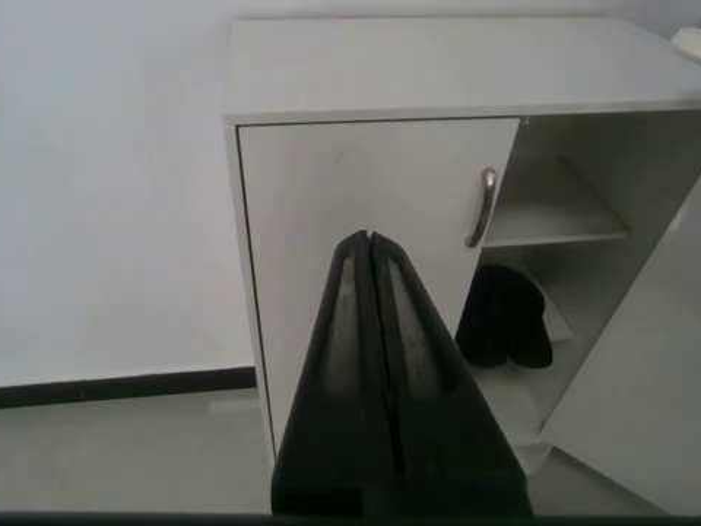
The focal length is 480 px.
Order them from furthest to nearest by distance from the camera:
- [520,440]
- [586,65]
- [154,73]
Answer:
[520,440]
[154,73]
[586,65]

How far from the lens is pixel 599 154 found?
2.394 feet

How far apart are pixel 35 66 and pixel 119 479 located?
777 mm

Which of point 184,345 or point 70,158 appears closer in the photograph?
point 70,158

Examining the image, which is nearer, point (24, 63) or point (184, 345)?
point (24, 63)

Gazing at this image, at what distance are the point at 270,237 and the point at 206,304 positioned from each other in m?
0.518

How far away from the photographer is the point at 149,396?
106.3 centimetres

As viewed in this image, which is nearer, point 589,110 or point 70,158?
point 589,110

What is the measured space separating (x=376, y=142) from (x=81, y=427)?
37.90 inches

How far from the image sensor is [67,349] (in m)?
0.940

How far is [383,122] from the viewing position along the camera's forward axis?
409mm

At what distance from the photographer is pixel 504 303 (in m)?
0.825

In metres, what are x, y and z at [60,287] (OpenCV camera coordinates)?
(-0.525, 0.044, 0.837)

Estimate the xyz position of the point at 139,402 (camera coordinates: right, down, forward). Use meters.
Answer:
(-0.480, 0.317, 1.055)

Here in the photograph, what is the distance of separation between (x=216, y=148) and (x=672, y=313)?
2.203 ft

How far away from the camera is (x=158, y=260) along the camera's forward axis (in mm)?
834

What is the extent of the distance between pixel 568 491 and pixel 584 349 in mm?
420

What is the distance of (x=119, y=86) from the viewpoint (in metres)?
0.636

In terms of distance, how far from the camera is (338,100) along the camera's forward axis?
406 mm

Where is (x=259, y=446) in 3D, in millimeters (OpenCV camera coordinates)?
(-197, 394, 1008)

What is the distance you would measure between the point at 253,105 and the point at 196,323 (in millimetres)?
661

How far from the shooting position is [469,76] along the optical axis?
46.7 cm

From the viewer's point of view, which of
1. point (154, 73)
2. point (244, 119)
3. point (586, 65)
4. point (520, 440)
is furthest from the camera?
point (520, 440)
